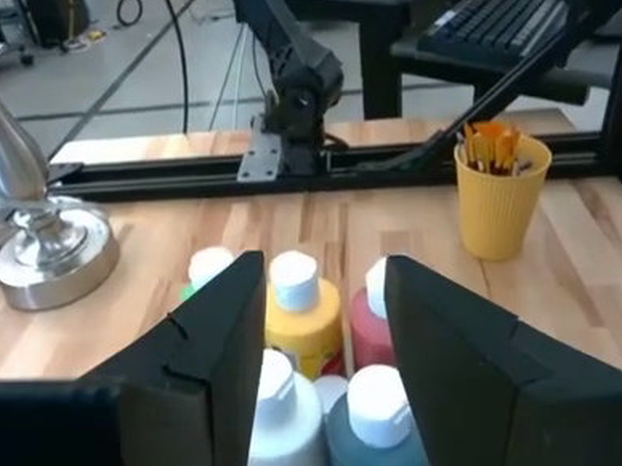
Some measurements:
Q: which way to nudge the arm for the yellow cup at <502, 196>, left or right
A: right
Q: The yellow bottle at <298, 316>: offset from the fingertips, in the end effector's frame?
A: Move 0.1 centimetres right, 11.6 centimetres down and 15.6 centimetres forward.
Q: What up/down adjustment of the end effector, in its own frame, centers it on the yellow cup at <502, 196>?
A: The TCP, moving up or down in the gripper's frame to center on the yellow cup at <502, 196>, needs to go 10.8 centimetres down.
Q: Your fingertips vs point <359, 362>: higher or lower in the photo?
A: In the photo, the fingertips appear higher than point <359, 362>.
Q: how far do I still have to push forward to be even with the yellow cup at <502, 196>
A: Estimated 32.6 centimetres.
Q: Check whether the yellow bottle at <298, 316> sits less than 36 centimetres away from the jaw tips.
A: Yes.
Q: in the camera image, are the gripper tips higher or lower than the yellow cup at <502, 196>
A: The gripper tips are lower in the camera image.
